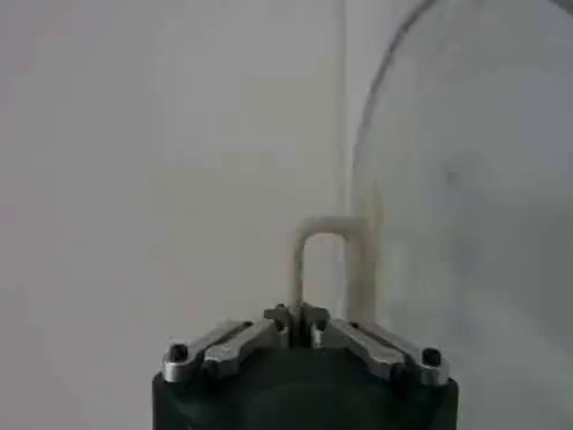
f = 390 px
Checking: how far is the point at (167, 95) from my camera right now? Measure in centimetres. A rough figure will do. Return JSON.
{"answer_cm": 50}
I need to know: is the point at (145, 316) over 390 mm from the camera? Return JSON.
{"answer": true}
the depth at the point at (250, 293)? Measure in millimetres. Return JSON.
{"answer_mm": 561}
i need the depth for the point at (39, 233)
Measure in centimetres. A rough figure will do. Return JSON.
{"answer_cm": 52}
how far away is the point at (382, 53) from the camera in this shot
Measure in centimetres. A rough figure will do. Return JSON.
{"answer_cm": 36}
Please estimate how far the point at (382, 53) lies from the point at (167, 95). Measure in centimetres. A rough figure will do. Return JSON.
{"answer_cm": 28}
